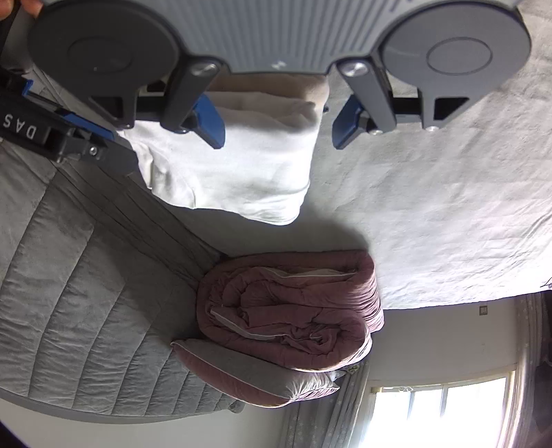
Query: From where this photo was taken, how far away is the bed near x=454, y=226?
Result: Somewhere near 18.2 inches.
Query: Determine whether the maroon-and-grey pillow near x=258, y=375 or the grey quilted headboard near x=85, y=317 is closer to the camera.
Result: The grey quilted headboard sits closer.
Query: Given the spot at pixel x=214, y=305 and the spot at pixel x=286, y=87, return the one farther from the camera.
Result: The spot at pixel x=214, y=305 is the more distant one.
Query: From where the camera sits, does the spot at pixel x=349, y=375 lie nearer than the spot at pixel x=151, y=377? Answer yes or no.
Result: No
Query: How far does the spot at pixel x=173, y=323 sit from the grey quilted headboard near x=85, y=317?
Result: 10.9 inches or so.
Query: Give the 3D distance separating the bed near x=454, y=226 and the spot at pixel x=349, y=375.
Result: roughly 67.7 inches
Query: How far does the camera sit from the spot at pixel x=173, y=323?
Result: Its depth is about 25.4 inches.
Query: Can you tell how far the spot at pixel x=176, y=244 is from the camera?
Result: Looks like 25.1 inches.
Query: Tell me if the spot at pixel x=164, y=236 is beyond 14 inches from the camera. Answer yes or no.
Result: Yes
